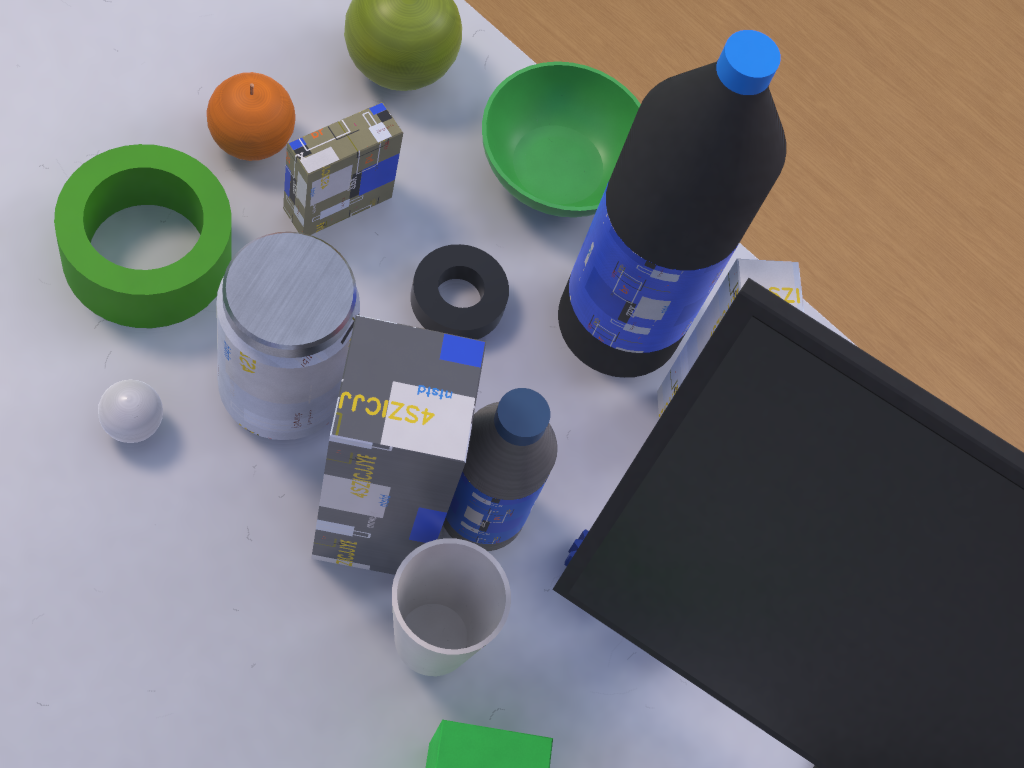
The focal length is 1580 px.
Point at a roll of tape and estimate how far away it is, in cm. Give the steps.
Location: (470, 271)
Edges: (413, 280), (507, 299)
Size in the image = √((507 - 413)² + (299 - 280)²) = 96 px
Physical size ≈ 6.5 cm
Distance = focal length × physical size / size in the image = 1580 × 6.5 / 96 = 107.0 cm
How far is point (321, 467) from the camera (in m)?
1.02
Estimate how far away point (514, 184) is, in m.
1.08
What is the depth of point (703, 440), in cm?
68.8
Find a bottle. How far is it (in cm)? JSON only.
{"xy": [503, 470], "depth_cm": 90.5}
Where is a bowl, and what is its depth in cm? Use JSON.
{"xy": [557, 135], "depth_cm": 115.1}
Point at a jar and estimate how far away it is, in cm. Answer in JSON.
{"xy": [284, 334], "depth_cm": 90.5}
